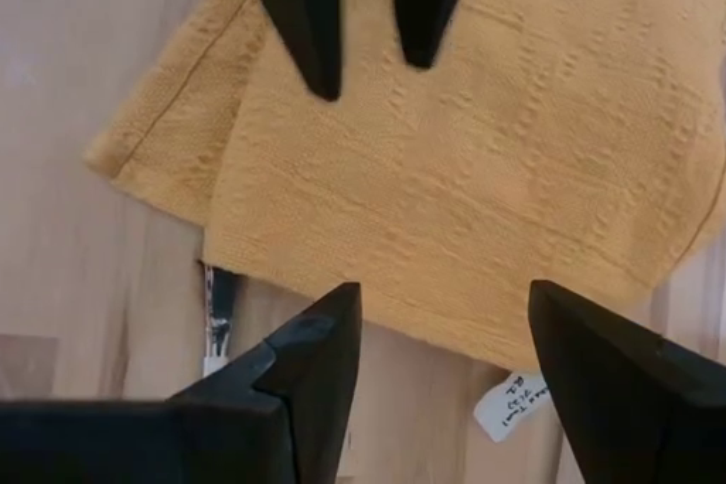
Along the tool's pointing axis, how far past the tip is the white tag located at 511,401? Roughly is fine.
About 10 centimeters.
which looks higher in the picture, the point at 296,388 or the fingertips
In the picture, the fingertips appear higher than the point at 296,388.
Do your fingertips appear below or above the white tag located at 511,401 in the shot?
The fingertips appear above the white tag located at 511,401 in the shot.
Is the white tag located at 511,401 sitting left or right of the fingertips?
Right, as far as I can tell.
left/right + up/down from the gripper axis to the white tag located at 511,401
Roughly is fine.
It's 5 centimeters to the right and 11 centimeters down.
